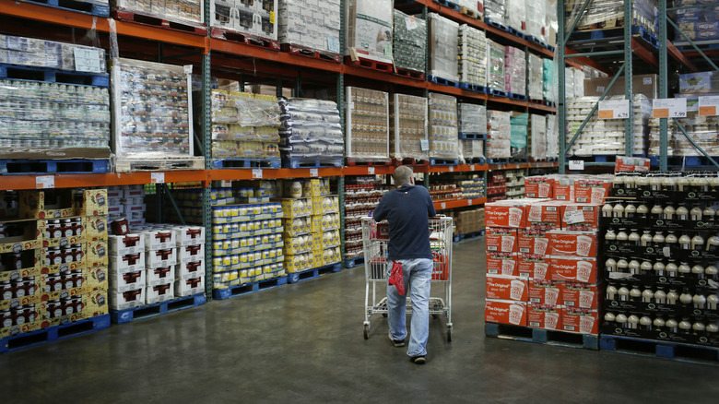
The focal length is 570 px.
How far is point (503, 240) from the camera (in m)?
5.863
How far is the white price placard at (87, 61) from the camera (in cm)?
592.6
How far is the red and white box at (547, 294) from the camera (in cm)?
562.9
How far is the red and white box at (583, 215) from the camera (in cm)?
551.2
